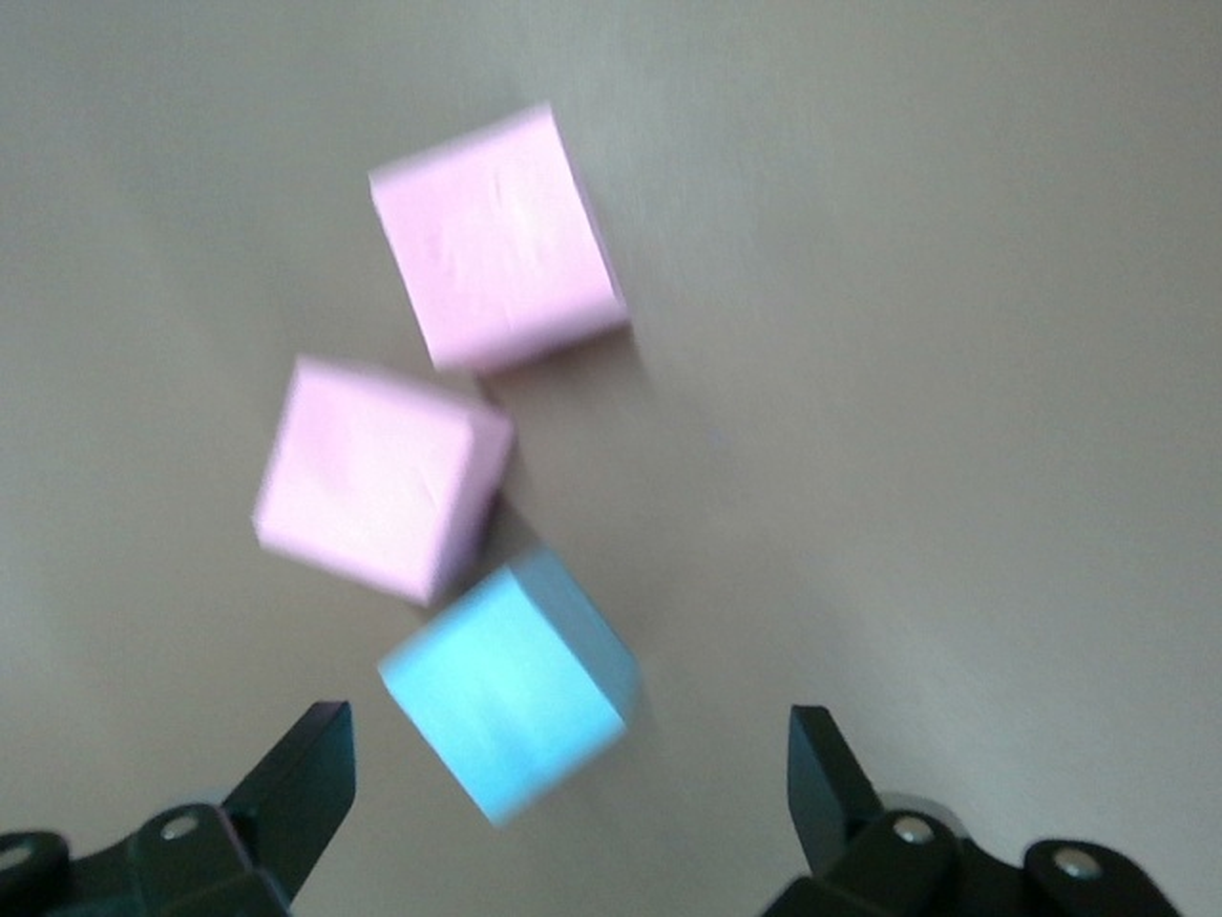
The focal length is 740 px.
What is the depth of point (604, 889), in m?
0.310
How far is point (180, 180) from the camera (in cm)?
30.0
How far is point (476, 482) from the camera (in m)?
0.260
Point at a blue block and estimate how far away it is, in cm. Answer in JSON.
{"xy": [508, 692], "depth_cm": 24.5}
